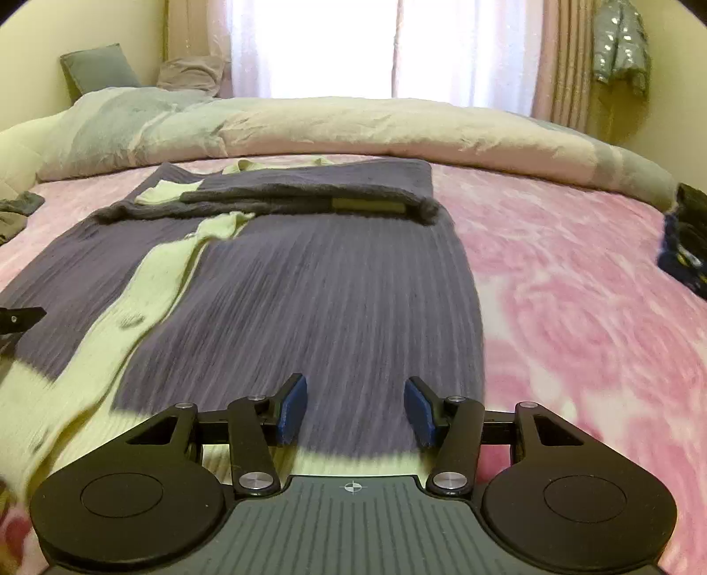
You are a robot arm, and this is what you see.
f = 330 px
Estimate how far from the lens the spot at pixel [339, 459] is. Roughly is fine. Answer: 12 cm.
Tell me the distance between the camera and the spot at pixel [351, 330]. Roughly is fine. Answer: 18 cm.
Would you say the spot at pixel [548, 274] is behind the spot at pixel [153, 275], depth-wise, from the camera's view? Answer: Yes.
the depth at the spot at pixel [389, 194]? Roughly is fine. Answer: 31 cm.
